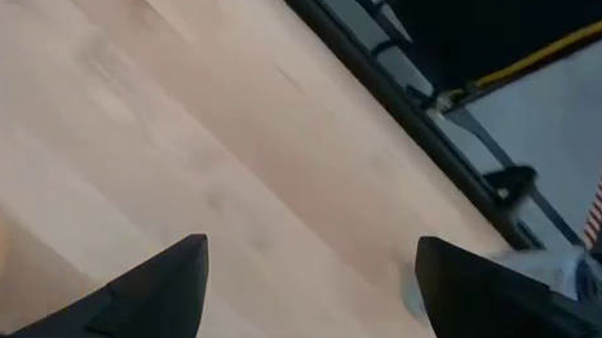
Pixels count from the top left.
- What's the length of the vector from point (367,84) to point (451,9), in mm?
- Just about 1208 mm.
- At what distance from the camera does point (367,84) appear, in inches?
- I'd estimate 17.0 in.
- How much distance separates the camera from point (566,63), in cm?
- Estimated at 247.2 cm.
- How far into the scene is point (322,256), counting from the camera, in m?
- Around 0.359 m.
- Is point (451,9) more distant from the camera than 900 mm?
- yes
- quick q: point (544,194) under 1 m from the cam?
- no
